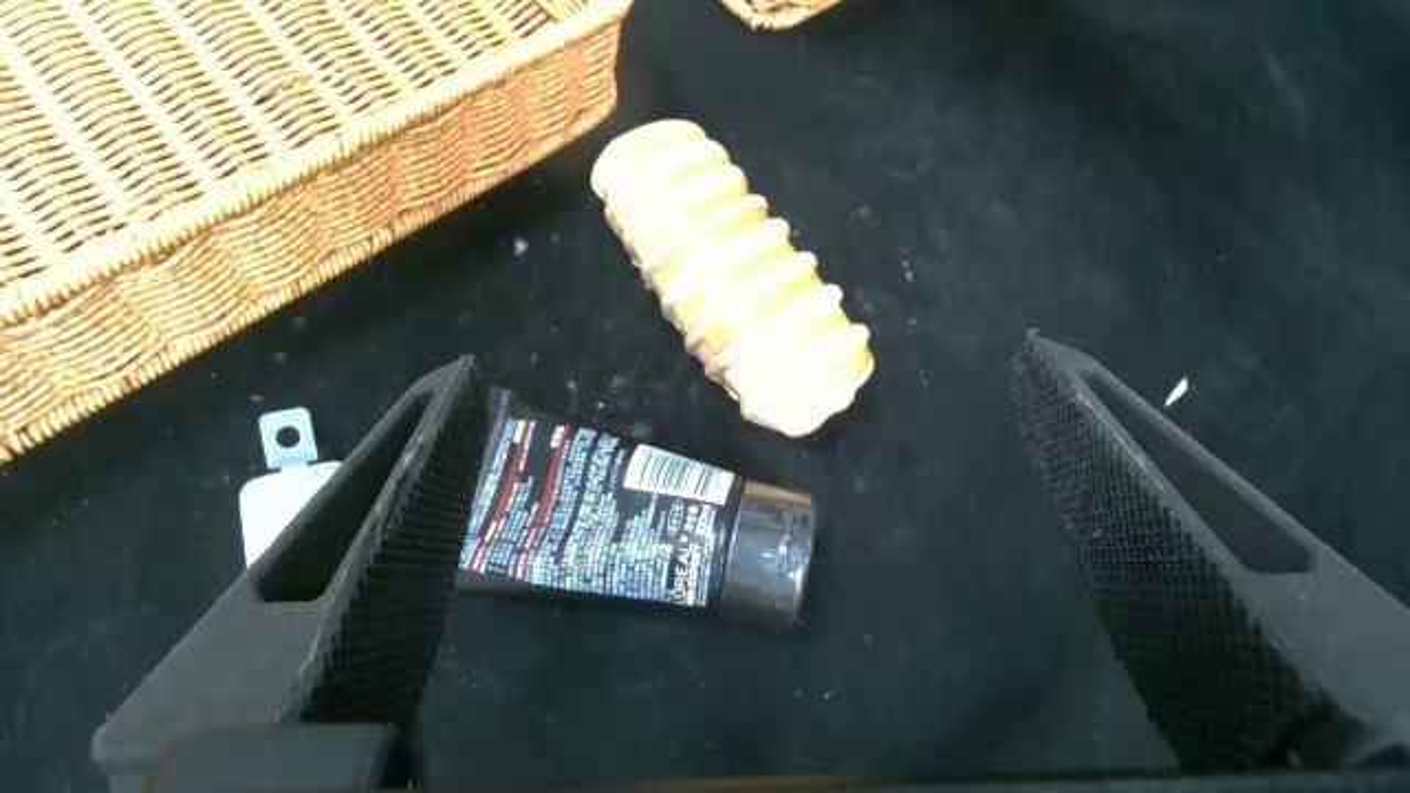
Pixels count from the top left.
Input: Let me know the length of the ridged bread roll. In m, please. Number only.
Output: 0.143
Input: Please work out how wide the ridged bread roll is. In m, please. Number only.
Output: 0.062
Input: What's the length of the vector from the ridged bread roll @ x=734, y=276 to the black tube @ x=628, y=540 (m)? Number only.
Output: 0.110
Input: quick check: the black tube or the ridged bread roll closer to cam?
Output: black tube
